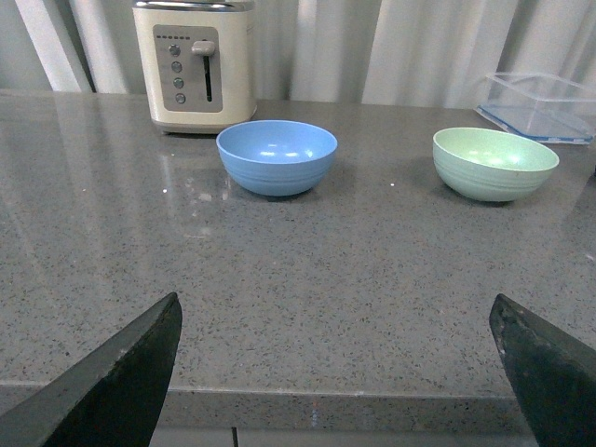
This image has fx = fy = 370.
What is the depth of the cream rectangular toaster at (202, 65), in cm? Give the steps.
Physical size: about 15.5 cm
Endpoints: (143, 68), (254, 63)
Size in pixels = sqrt((254 - 143)^2 + (68 - 63)^2) = 111 px
Distance from the camera = focal length * physical size / size in pixels = 370 * 15.5 / 111 = 51.7 cm
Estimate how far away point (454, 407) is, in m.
0.225
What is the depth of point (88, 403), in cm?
6.3
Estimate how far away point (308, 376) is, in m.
0.230
